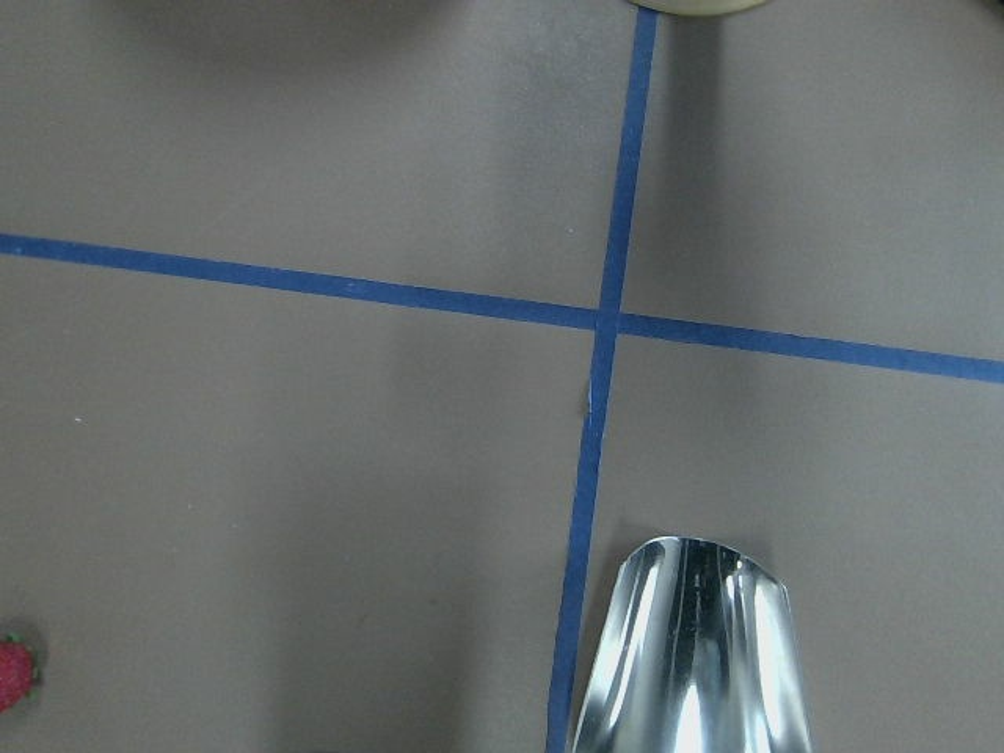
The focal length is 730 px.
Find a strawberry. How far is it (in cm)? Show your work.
Position in the image: (19, 670)
Edges: (18, 639), (18, 700)
Size in the image = 700 − 639 = 61 px
True size ≈ 2.6 cm
Distance = focal length × true size ÷ size in the image = 730 × 2.6 ÷ 61 = 31.1 cm
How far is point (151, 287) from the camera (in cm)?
34.7
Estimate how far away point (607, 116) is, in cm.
35.0
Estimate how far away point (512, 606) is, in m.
0.33
